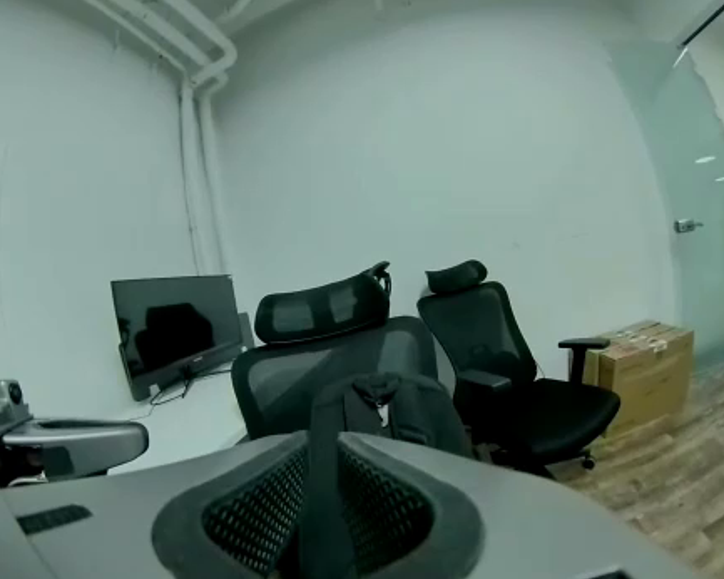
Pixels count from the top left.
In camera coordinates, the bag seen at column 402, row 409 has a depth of 49 centimeters.
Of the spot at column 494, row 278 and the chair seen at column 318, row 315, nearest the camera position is the chair seen at column 318, row 315.
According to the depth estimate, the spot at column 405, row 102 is 153 centimeters from the camera.
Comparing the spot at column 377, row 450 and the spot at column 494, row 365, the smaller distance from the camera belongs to the spot at column 377, row 450.
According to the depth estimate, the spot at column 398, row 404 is 50 centimeters from the camera.
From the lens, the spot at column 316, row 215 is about 157 centimeters away.
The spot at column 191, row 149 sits 140 centimeters from the camera.
